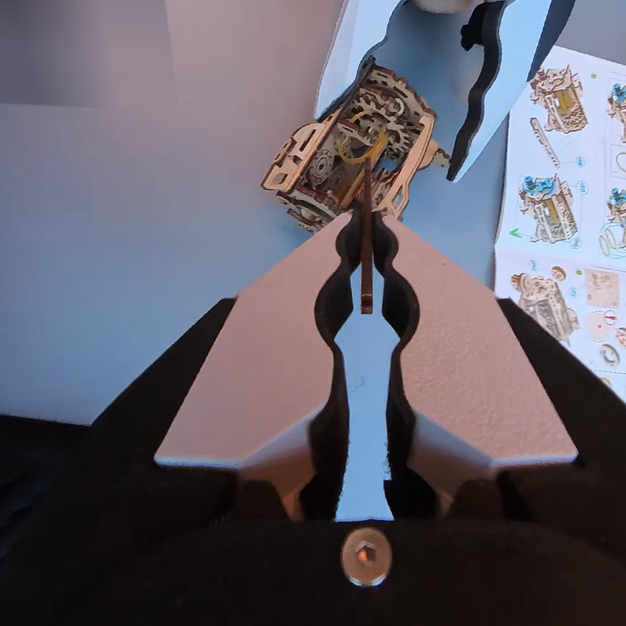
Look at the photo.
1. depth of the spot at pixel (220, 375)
The camera is 8.3cm from the spot at pixel (220, 375).
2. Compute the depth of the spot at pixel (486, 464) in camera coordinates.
It's about 6.5cm away.
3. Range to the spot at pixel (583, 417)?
I'd estimate 6.8cm.
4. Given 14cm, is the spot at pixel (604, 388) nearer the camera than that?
yep
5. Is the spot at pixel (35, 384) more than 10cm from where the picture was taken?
yep
